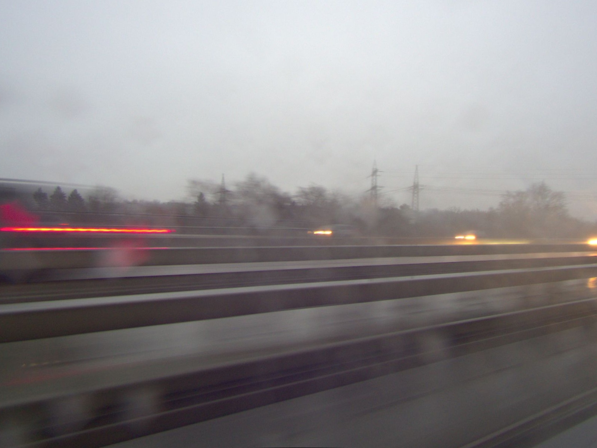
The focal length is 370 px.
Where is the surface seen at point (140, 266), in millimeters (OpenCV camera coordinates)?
(-1451, 372, 3398)

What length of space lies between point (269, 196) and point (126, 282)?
38281mm

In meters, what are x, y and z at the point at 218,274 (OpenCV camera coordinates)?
(-0.89, 0.54, 4.12)

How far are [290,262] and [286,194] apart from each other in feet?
128

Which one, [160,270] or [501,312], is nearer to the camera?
[160,270]

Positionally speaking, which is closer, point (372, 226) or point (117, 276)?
point (117, 276)

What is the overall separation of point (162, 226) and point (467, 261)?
5.09 metres

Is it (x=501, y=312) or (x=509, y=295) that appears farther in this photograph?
(x=509, y=295)

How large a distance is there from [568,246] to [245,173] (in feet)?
124

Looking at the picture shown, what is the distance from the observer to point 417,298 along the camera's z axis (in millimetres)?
3137

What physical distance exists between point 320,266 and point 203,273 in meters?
1.55

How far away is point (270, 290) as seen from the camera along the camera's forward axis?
14.5ft

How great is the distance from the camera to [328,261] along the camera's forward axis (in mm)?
4502

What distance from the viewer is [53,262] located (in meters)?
3.01

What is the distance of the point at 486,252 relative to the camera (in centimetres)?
605

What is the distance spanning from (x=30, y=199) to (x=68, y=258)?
268cm

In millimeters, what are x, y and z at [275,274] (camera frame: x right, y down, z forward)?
(-284, 595, 4499)

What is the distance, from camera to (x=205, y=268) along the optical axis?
385 centimetres

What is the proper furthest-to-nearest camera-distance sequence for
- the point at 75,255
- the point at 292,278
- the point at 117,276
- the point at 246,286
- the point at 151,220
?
the point at 151,220
the point at 292,278
the point at 246,286
the point at 117,276
the point at 75,255

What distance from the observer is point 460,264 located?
6.29m

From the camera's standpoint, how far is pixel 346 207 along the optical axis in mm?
45431

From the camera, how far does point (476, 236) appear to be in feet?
19.3

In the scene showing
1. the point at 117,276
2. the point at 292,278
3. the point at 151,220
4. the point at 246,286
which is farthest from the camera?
the point at 151,220
